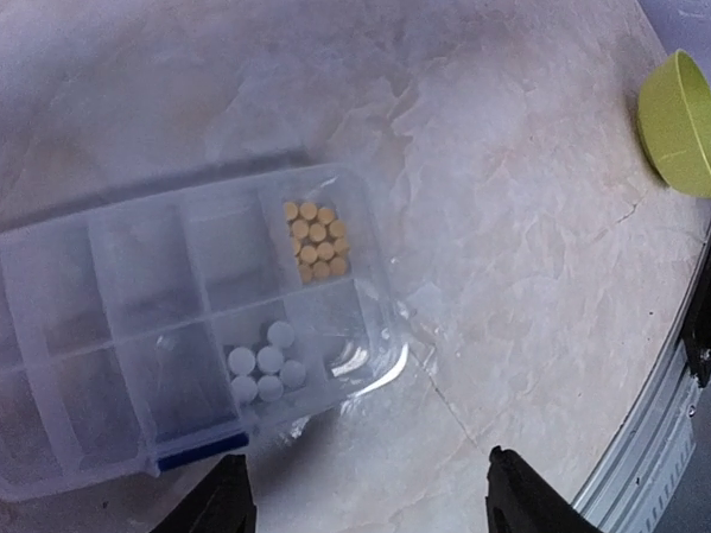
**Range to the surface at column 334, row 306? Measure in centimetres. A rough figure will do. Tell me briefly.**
The surface at column 334, row 306 lies at roughly 14 centimetres from the camera.

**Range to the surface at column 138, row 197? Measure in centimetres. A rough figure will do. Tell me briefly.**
The surface at column 138, row 197 lies at roughly 11 centimetres from the camera.

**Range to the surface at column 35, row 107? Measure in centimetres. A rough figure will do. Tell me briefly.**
The surface at column 35, row 107 lies at roughly 10 centimetres from the camera.

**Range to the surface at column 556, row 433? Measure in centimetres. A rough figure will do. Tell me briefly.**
The surface at column 556, row 433 lies at roughly 18 centimetres from the camera.

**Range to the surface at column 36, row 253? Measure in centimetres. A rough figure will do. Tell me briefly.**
The surface at column 36, row 253 lies at roughly 10 centimetres from the camera.

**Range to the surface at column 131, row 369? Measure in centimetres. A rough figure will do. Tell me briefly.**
The surface at column 131, row 369 lies at roughly 11 centimetres from the camera.

